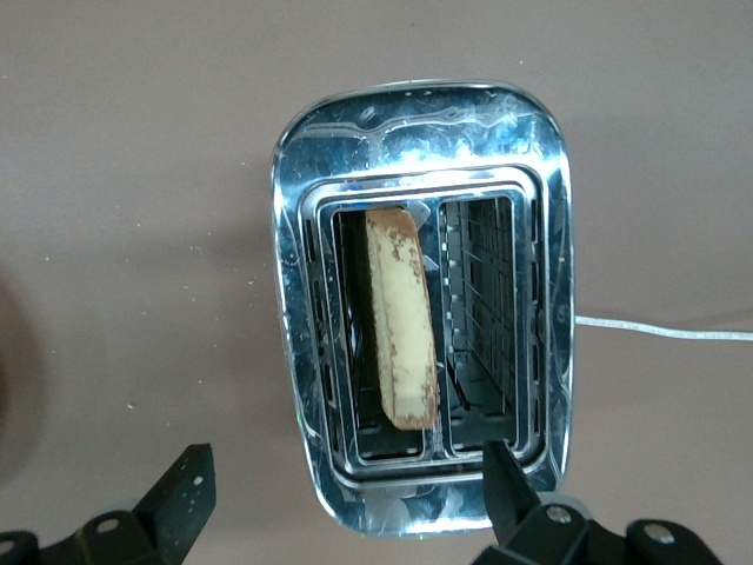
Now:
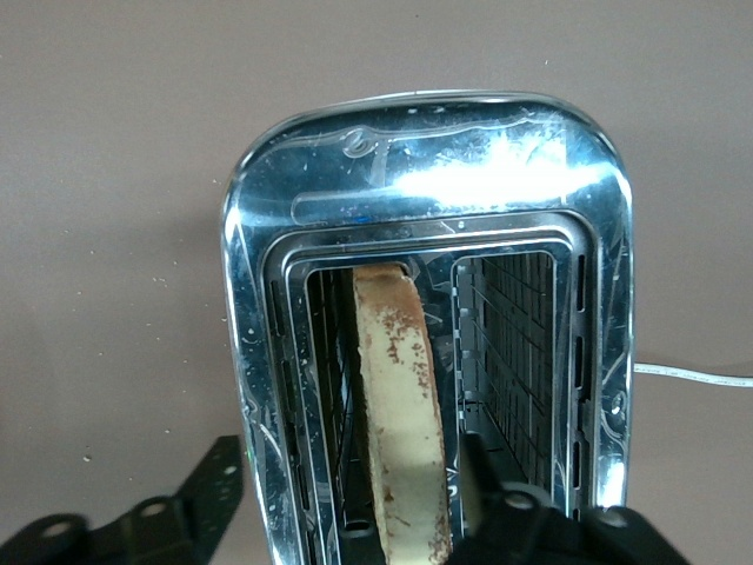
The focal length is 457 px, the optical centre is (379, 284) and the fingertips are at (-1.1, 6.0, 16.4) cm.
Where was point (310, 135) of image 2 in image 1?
[335, 112]
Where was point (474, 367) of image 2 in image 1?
[463, 311]
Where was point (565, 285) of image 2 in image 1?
[520, 220]
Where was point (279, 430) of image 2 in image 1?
[311, 332]
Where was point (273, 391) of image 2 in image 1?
[307, 301]
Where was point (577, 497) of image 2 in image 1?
[536, 390]
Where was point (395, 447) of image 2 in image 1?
[398, 316]
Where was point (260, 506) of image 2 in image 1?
[295, 395]
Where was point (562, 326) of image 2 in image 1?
[520, 252]
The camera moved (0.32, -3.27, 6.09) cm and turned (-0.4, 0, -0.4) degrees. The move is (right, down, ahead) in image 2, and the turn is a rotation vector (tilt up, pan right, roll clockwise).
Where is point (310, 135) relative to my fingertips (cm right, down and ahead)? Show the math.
Match in image 1: (335, 112)
Lens distortion: small
Corrected for the turn = (335, 112) rotated by (0.4, 0, 0.4) degrees = (336, 108)
Parallax in y = 108 - 135 = -27 px
Pixels from centre = 108 - 284 = -176 px
Depth = (focal length * move down - pixels from centre * move ahead) / parallax = (457 * (-3.27) - (-176) * 6.09) / (-27) = (-1494.39 - (-1071.84)) / (-27) = -422.55 / (-27) = 15.7 cm
Right of the camera = (x - centre x) * depth / focal length = (310 - 379) * 15.7 / 457 = -2.4 cm
Down from the camera = (y - centre y) * depth / focal length = (135 - 284) * 15.7 / 457 = -5.1 cm
Offset = (right, down, depth) - fingertips = (-2.4, -5.1, 15.7) - (-1.1, 6.0, 16.4) = (-1.3, -11.1, -0.7) cm
Would closing now pinch that exact spot? no
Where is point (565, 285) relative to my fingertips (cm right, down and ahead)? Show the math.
Match in image 1: (520, 220)
Lens distortion: small
Corrected for the turn = (520, 220) rotated by (0.4, 0, 0.4) degrees = (521, 218)
Parallax in y = 218 - 285 = -67 px
Pixels from centre = 218 - 284 = -66 px
Depth = (focal length * move down - pixels from centre * move ahead) / parallax = (457 * (-3.27) - (-66) * 6.09) / (-67) = (-1494.39 - (-401.94)) / (-67) = -1092.45 / (-67) = 16.3 cm
Right of the camera = (x - centre x) * depth / focal length = (565 - 379) * 16.3 / 457 = 6.6 cm
Down from the camera = (y - centre y) * depth / focal length = (285 - 284) * 16.3 / 457 = 0.0 cm
Offset = (right, down, depth) - fingertips = (6.6, 0.0, 16.3) - (-1.1, 6.0, 16.4) = (7.7, -6.0, -0.1) cm
Would closing now pinch that exact spot? no
